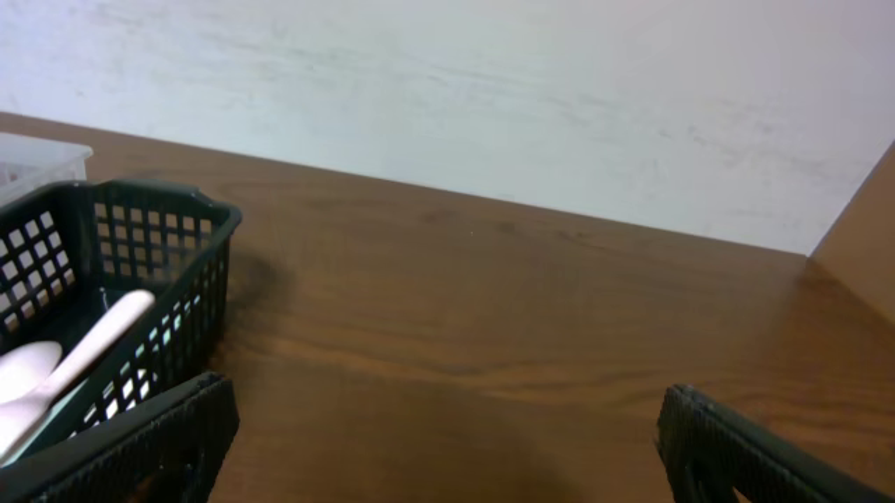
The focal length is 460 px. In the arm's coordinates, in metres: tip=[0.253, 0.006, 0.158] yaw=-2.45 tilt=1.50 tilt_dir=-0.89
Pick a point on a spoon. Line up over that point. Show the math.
Spoon: at (48, 391)
Spot straight below the gripper: below the image
Gap right in the image: about -0.205 m
Gap up in the image: about 0.114 m
Image right, in the arm's axes = (cos(yaw), sin(yaw)) = (cos(-2.45), sin(-2.45)) = (-0.770, -0.638)
Image up, in the arm's axes = (-sin(yaw), cos(yaw)) = (0.638, -0.770)
Move = gap right * image right + gap up * image up = -0.205 * (-0.770, -0.638) + 0.114 * (0.638, -0.770) = (0.231, 0.043) m
New position = tip + move = (0.253, 0.006) + (0.231, 0.043) = (0.484, 0.049) m
Length of the move = sqrt(0.231^2 + 0.043^2) = 0.235 m
Lined up to begin with (within 0.02 m)? 0.235 >= 0.02, so no
